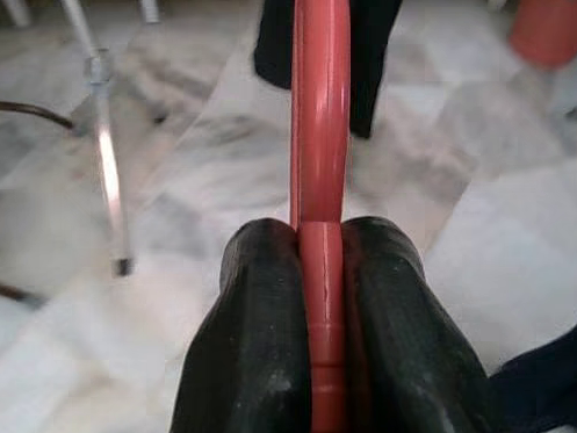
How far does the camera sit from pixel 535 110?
1230mm

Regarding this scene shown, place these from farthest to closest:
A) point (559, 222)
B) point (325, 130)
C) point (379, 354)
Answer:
point (559, 222) → point (325, 130) → point (379, 354)

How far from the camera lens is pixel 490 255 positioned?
943 millimetres

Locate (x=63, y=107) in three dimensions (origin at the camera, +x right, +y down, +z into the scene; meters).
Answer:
(-0.565, -0.274, 1.175)

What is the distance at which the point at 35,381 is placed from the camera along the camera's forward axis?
0.779 metres

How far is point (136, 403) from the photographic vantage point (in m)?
0.757

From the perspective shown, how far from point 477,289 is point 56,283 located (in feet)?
2.588

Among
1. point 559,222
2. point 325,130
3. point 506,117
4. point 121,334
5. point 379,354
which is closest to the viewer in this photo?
point 379,354

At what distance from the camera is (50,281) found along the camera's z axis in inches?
34.63

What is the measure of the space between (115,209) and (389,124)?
0.679m

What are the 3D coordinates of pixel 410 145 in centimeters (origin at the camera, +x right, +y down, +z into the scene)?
(29.0, -16.8, 113.0)

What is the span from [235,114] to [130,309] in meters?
0.553

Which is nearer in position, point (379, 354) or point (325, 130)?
point (379, 354)

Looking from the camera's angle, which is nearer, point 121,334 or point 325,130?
point 325,130

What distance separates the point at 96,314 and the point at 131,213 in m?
0.224

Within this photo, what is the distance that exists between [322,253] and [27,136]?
1.216 metres

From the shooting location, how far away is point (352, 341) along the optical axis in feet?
0.233

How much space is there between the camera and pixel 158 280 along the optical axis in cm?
88.8

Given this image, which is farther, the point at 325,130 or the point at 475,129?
the point at 475,129

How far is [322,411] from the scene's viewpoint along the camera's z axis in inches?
2.77

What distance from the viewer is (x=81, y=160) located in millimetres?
1062

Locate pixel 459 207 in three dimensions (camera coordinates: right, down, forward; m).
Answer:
(0.364, -0.019, 1.017)

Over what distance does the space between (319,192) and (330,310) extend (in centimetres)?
2.2
